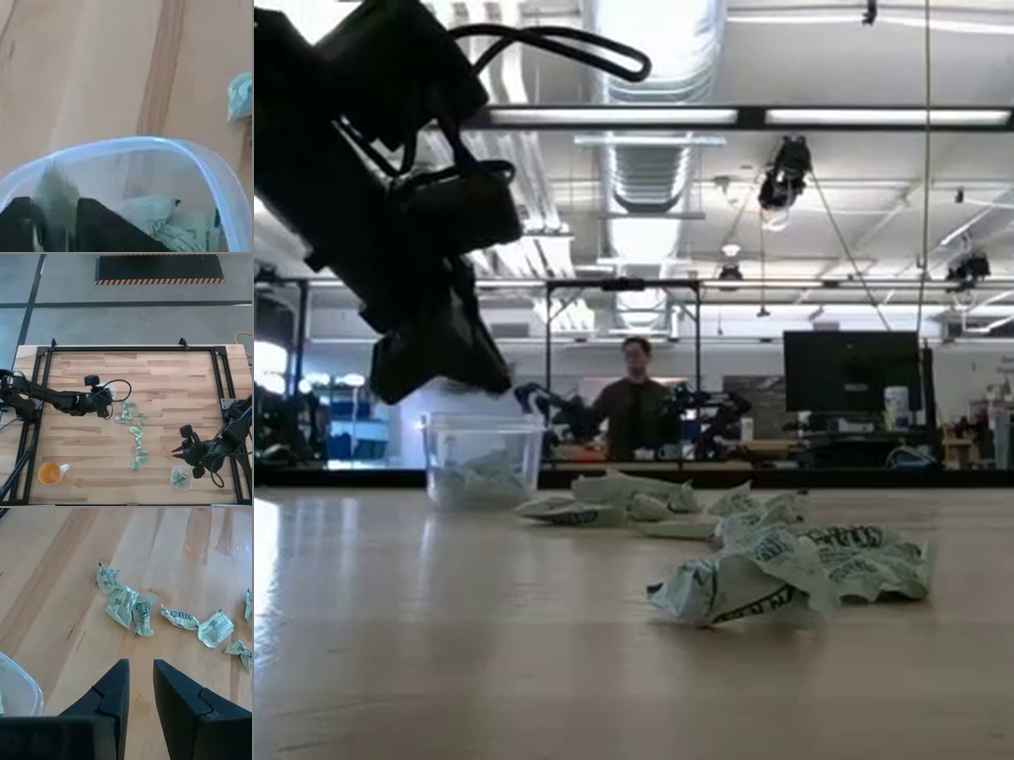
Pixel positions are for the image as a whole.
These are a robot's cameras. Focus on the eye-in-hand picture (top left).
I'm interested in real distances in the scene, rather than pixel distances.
Compute the norm of the vector from point (107,239) to point (74,44). Reply in plain English. Answer: The distance from point (107,239) to point (74,44) is 16.9 cm.
Based on this photo, what's the distance between point (135,104) and point (158,158)? Reply in plain English. Answer: The 3D distance between point (135,104) and point (158,158) comes to 2.9 cm.
Based on this photo, what's the distance between point (91,168) and point (60,150)? Reply in plain English. Answer: The segment joining point (91,168) and point (60,150) has a length of 2.0 cm.
Is point (91,168) in excess of 50 cm from the lens? Answer: No
What distance is point (74,44) from the camera at? Reply in plain English. Answer: Judging by eye, point (74,44) is 23.8 cm from the camera.
In this picture, how far from the camera is point (56,147)? Reply in plain English. Answer: The distance from the camera to point (56,147) comes out to 22.1 cm.
Estimate the camera's range to point (135,104). Reply in plain English. Answer: The picture puts point (135,104) at a depth of 21.0 cm.
